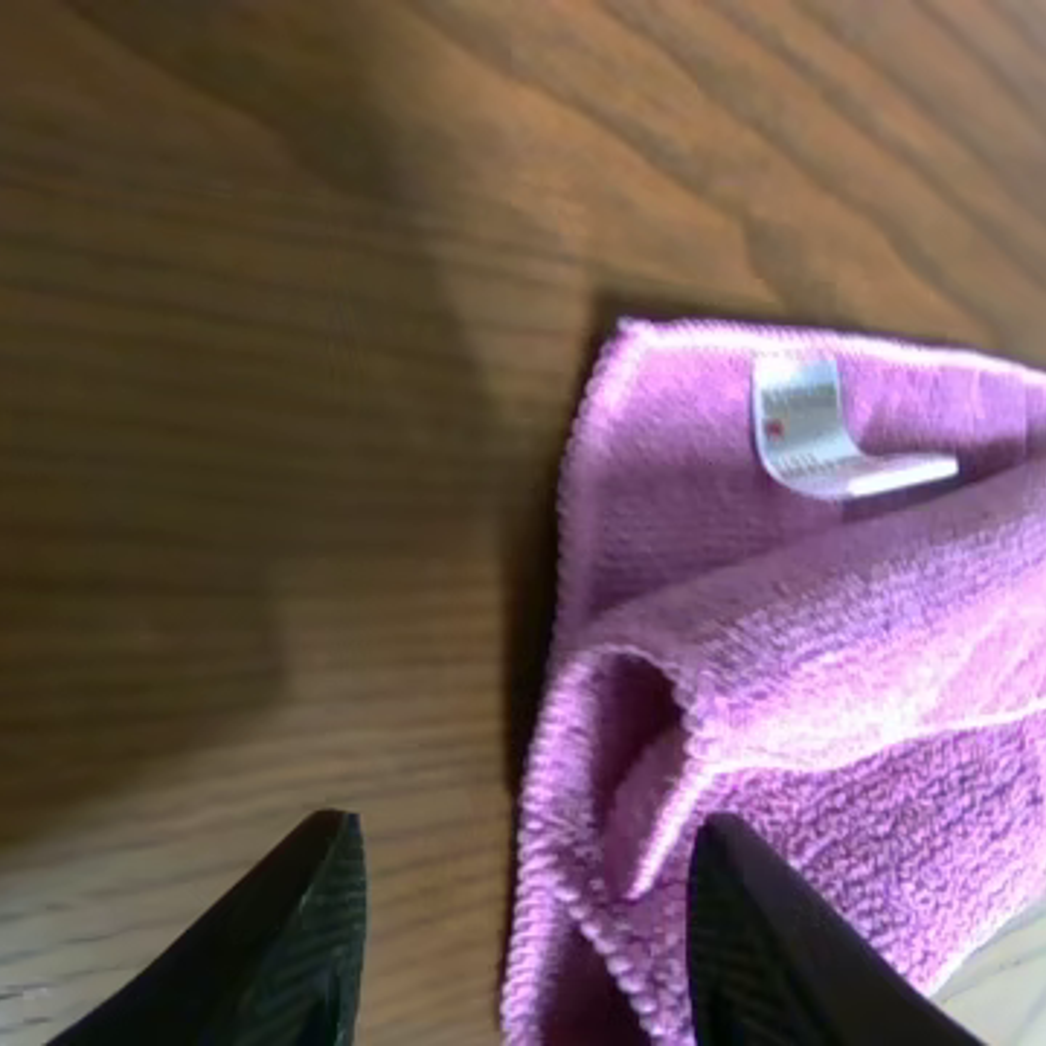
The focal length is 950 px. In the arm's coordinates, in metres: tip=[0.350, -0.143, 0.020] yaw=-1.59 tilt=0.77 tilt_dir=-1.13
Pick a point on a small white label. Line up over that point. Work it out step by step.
Small white label: pixel (812, 454)
Where the gripper would land: (341, 760)
Gap right in the picture ≈ 0.085 m
Gap up in the picture ≈ 0.036 m
Picture right, in the arm's axes = (cos(yaw), sin(yaw)) = (cos(-1.59), sin(-1.59)) = (-0.019, -1.000)
Picture up, in the arm's axes = (-sin(yaw), cos(yaw)) = (1.000, -0.019)
Move = gap right · picture right + gap up · picture up = 0.085 · (-0.019, -1.000) + 0.036 · (1.000, -0.019) = (0.034, -0.086) m
Target = tip + move = (0.350, -0.143) + (0.034, -0.086) = (0.384, -0.229) m
Length of the move = √(0.034² + (-0.086)²) = 0.092 m
Already lined up (within 0.02 m)? 0.092 ≥ 0.02, so no
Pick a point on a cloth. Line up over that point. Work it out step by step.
Cloth: pixel (913, 669)
Where the gripper would land: (341, 760)
Gap right in the picture ≈ 0.082 m
Gap up in the picture ≈ 0.004 m
Picture right, in the arm's axes = (cos(yaw), sin(yaw)) = (cos(-1.59), sin(-1.59)) = (-0.019, -1.000)
Picture up, in the arm's axes = (-sin(yaw), cos(yaw)) = (1.000, -0.019)
Move = gap right · picture right + gap up · picture up = 0.082 · (-0.019, -1.000) + 0.004 · (1.000, -0.019) = (0.002, -0.082) m
Target = tip + move = (0.350, -0.143) + (0.002, -0.082) = (0.352, -0.225) m
Length of the move = √(0.002² + (-0.082)²) = 0.082 m
Already lined up (within 0.02 m)? 0.082 ≥ 0.02, so no
